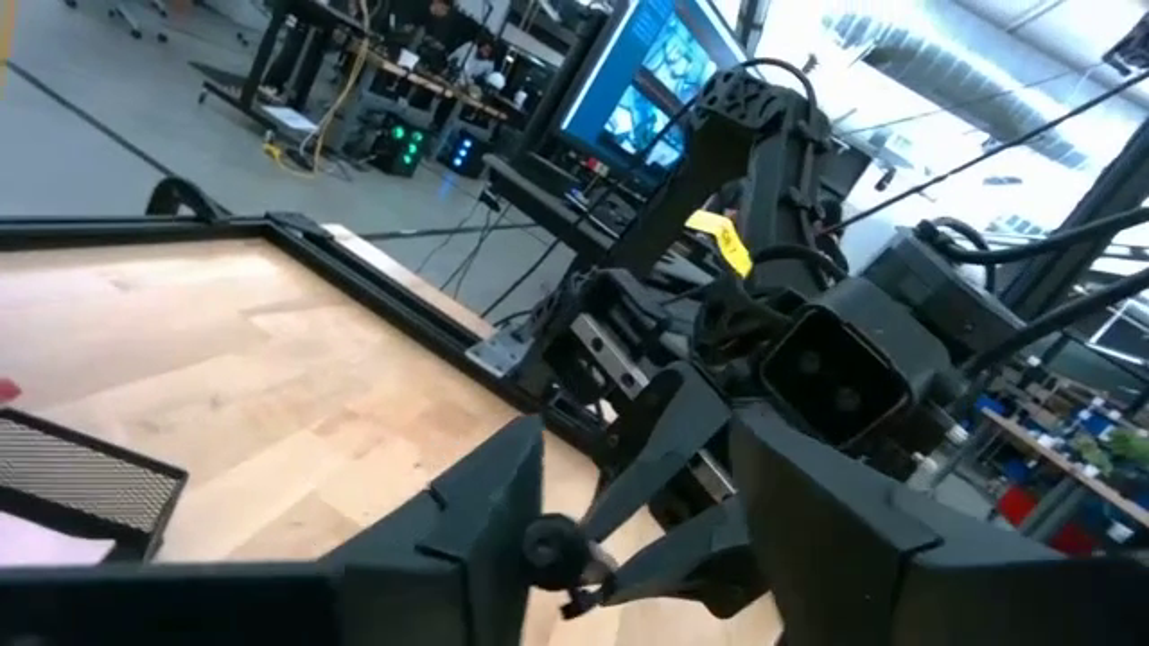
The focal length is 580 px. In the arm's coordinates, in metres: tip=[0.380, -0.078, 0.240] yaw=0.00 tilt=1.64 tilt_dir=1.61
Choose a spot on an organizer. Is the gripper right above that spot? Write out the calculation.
Organizer: pixel (85, 487)
Going straight down, the gripper lands: below the image
Error right in the image: about -0.160 m
Error up in the image: about 0.149 m
Image right, in the arm's axes = (cos(yaw), sin(yaw)) = (cos(0.00), sin(0.00)) = (1.000, 0.000)
Image up, in the arm's axes = (-sin(yaw), cos(yaw)) = (0.000, 1.000)
Move = error right * image right + error up * image up = -0.160 * (1.000, 0.000) + 0.149 * (0.000, 1.000) = (-0.160, 0.149) m
New position = tip + move = (0.380, -0.078) + (-0.160, 0.149) = (0.220, 0.071) m
Length of the move = sqrt((-0.160)^2 + 0.149^2) = 0.219 m
Lined up (within 0.02 m)? 0.219 >= 0.02, so no
